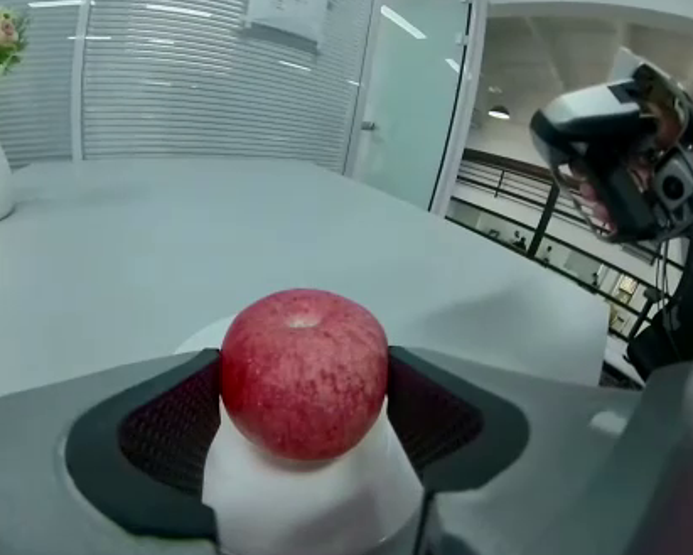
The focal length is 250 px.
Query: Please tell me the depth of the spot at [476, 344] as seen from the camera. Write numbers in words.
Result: two hundred twenty-three millimetres
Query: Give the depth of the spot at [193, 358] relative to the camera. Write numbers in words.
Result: seventy-eight millimetres
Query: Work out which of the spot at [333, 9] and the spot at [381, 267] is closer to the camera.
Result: the spot at [381, 267]
